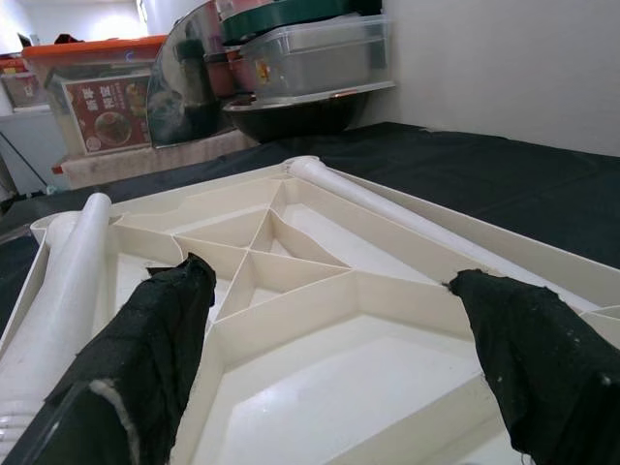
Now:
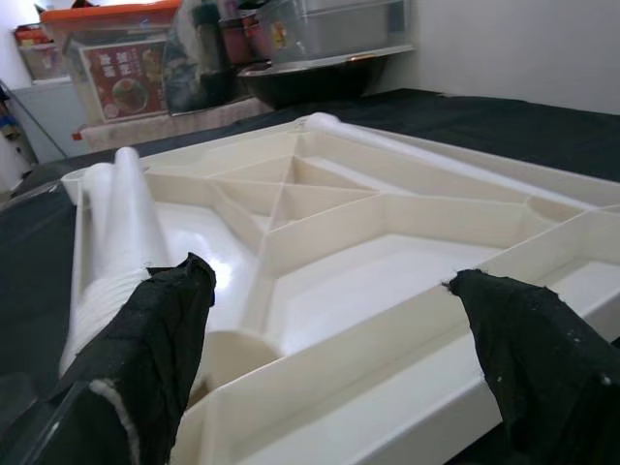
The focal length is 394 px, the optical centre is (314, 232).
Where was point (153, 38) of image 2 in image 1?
[137, 72]
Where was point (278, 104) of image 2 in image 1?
[262, 138]
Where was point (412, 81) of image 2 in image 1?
[394, 115]
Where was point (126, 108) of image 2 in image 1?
[109, 141]
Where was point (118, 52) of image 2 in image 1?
[101, 86]
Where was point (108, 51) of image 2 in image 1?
[91, 85]
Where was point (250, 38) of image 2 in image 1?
[234, 71]
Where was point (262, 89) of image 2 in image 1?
[246, 123]
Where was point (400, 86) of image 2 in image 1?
[383, 120]
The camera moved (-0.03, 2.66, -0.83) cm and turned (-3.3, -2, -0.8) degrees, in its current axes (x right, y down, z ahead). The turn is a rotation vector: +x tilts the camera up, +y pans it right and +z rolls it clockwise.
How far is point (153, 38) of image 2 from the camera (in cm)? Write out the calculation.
Same point in image 1: (137, 72)
Lens distortion: small
With the camera's turn undone = (137, 72) rotated by (3.3, 2, 0.8) degrees = (151, 45)
Disparity in y = 45 − 38 = 7 px, too small to triangulate
Depth by eye ≈ 104.5 cm
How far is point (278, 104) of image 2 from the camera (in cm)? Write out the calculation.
Same point in image 1: (262, 138)
Lens distortion: small
With the camera's turn undone = (262, 138) rotated by (3.3, 2, 0.8) degrees = (277, 113)
Disparity in y = 113 − 104 = 9 px, too small to triangulate
Depth by eye ≈ 94.3 cm
